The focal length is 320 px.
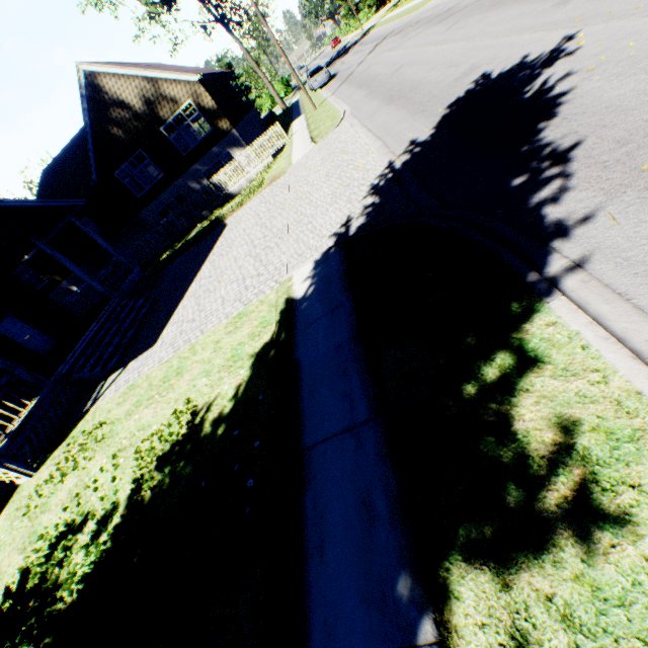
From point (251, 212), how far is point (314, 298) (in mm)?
9839

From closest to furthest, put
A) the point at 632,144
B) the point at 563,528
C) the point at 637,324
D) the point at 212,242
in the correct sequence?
the point at 563,528 → the point at 637,324 → the point at 632,144 → the point at 212,242

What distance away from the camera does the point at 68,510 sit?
647 centimetres

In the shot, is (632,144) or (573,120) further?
(573,120)

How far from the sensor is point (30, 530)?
6.89 meters

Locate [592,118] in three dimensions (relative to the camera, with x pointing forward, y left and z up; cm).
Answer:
(473, -392, 299)

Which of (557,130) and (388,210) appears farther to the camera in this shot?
(388,210)

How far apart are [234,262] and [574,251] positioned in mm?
9299

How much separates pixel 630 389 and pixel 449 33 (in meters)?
17.8

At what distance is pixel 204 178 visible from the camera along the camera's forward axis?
79.6 feet

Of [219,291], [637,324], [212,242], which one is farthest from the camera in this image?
[212,242]

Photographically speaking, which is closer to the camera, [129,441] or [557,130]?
[557,130]

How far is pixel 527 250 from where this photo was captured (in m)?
3.93

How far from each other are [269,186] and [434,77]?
26.1ft

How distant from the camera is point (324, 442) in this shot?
370 centimetres

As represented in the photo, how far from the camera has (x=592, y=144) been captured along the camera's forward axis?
4.41 m

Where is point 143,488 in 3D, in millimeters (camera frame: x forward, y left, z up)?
(5438, 3033, -2761)

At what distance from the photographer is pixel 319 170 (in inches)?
461

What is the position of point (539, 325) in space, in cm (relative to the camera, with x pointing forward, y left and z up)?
(310, -206, -1)

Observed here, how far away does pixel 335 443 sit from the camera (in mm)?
3604

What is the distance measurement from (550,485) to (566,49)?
8.74 m

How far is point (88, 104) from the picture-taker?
2100 centimetres

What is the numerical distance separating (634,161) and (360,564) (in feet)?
17.3
